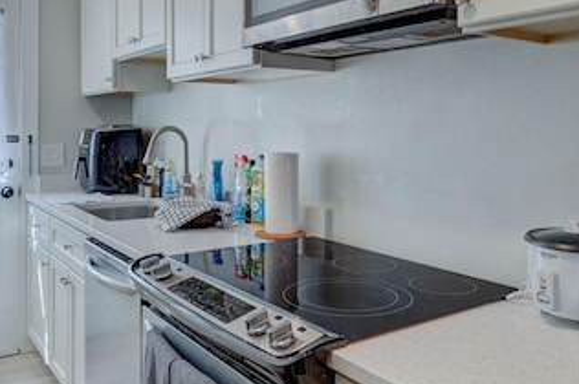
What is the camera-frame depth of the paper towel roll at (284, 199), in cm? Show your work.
Edge pixels: (282, 151), (281, 235)
Real span across the view ≈ 28.7 cm
Apparent span = √((282 − 281)² + (235 − 151)²) = 84 px
Focal length ≈ 560 px
Depth = focal length × real span / apparent span = 560 × 28.7 / 84 = 191.3 cm
